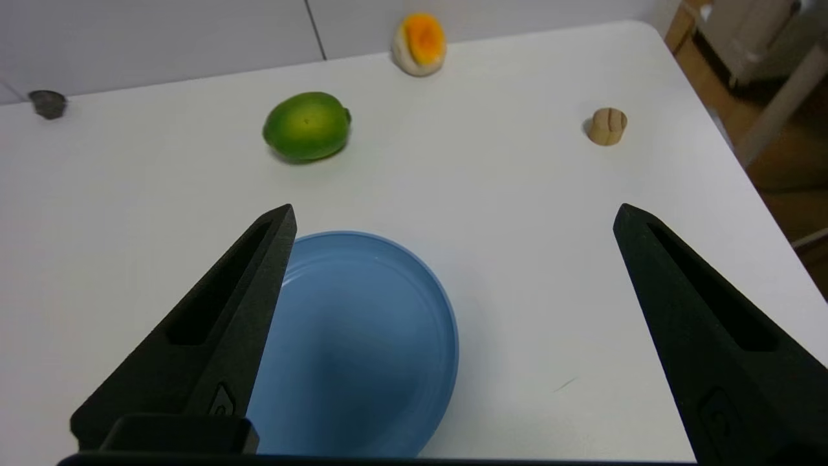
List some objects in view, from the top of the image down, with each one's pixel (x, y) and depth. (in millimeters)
- halved boiled egg: [419, 46], 468 mm
- green lime: [308, 125], 388 mm
- wooden cork: [607, 125], 396 mm
- blue plate: [359, 358], 317 mm

